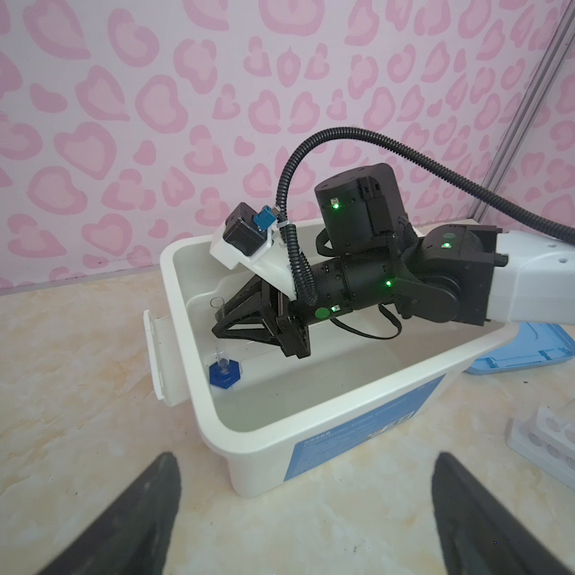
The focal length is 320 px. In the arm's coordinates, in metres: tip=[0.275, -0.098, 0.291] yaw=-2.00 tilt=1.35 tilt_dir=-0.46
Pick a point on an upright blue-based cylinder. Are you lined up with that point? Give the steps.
Upright blue-based cylinder: pixel (224, 373)
Going straight down, the gripper lands: below the picture
Gap right in the picture ≈ -0.065 m
Gap up in the picture ≈ 0.221 m
Picture right, in the arm's axes = (cos(yaw), sin(yaw)) = (cos(-2.00), sin(-2.00)) = (-0.416, -0.909)
Picture up, in the arm's axes = (-sin(yaw), cos(yaw)) = (0.909, -0.416)
Move = gap right × picture right + gap up × picture up = -0.065 × (-0.416, -0.909) + 0.221 × (0.909, -0.416) = (0.228, -0.033) m
New position = tip + move = (0.275, -0.098) + (0.228, -0.033) = (0.503, -0.131) m
Length of the move = √(0.228² + (-0.033)²) = 0.230 m
Lined up (within 0.02 m)? 0.230 ≥ 0.02, so no
